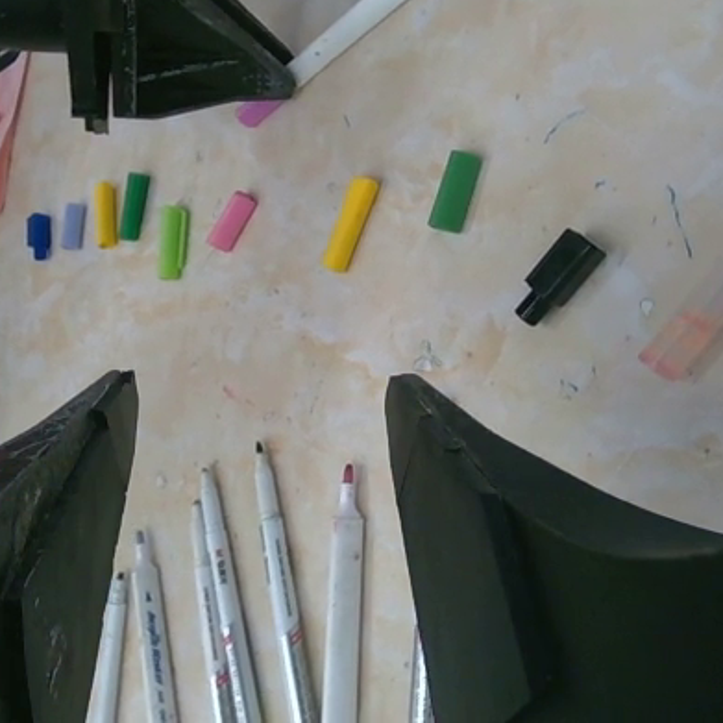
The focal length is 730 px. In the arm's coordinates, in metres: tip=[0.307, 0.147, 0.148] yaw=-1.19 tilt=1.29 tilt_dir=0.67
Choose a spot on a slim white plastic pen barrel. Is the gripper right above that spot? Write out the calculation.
Slim white plastic pen barrel: at (280, 583)
Spot straight below the gripper: (547, 433)
Offset right in the image ≈ -0.120 m
Offset up in the image ≈ -0.054 m
Image right, in the arm's axes = (cos(yaw), sin(yaw)) = (cos(-1.19), sin(-1.19)) = (0.372, -0.928)
Image up, in the arm's axes = (-sin(yaw), cos(yaw)) = (0.928, 0.372)
Move = offset right × image right + offset up × image up = -0.120 × (0.372, -0.928) + (-0.054) × (0.928, 0.372) = (-0.095, 0.091) m
Goal = tip + move = (0.307, 0.147) + (-0.095, 0.091) = (0.212, 0.238) m
Length of the move = √((-0.095)² + 0.091²) = 0.132 m
Lined up (within 0.02 m)? 0.132 ≥ 0.02, so no
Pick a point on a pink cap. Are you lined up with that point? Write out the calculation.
Pink cap: at (222, 237)
Spot straight below the gripper: (547, 433)
Offset right in the image ≈ -0.154 m
Offset up in the image ≈ 0.107 m
Image right, in the arm's axes = (cos(yaw), sin(yaw)) = (cos(-1.19), sin(-1.19)) = (0.372, -0.928)
Image up, in the arm's axes = (-sin(yaw), cos(yaw)) = (0.928, 0.372)
Move = offset right × image right + offset up × image up = -0.154 × (0.372, -0.928) + 0.107 × (0.928, 0.372) = (0.042, 0.183) m
Goal = tip + move = (0.307, 0.147) + (0.042, 0.183) = (0.349, 0.330) m
Length of the move = √(0.042² + 0.183²) = 0.188 m
Lined up (within 0.02 m)? 0.188 ≥ 0.02, so no
